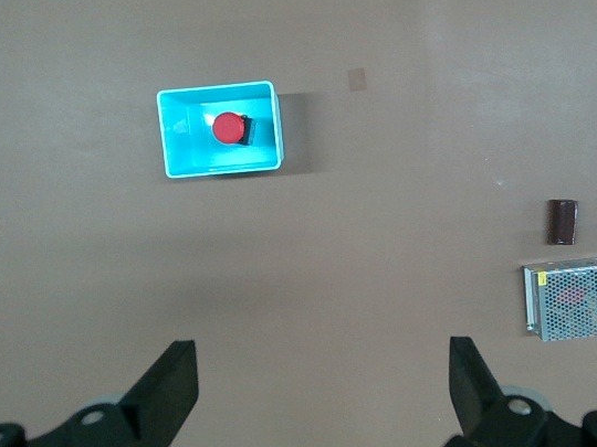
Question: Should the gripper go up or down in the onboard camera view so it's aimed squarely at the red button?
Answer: Camera frame says up.

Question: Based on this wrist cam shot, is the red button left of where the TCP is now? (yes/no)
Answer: yes

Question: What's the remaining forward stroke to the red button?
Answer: Estimated 14.2 inches.

